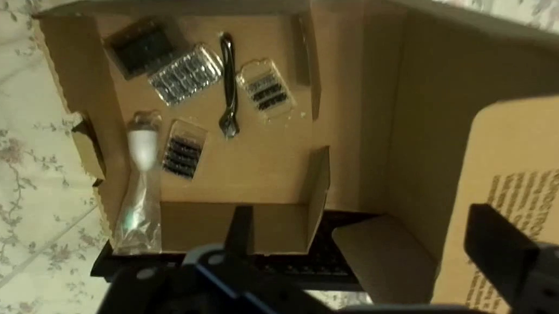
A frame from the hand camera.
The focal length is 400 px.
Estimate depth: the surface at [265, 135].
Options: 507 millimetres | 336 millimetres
507 millimetres
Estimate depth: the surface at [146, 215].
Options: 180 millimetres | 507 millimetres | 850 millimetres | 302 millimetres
507 millimetres
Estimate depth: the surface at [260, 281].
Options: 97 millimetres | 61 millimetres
97 millimetres
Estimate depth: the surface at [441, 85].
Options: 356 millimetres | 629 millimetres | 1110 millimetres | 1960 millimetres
356 millimetres
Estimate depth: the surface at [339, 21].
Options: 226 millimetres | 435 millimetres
435 millimetres
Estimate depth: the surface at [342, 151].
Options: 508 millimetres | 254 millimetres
508 millimetres
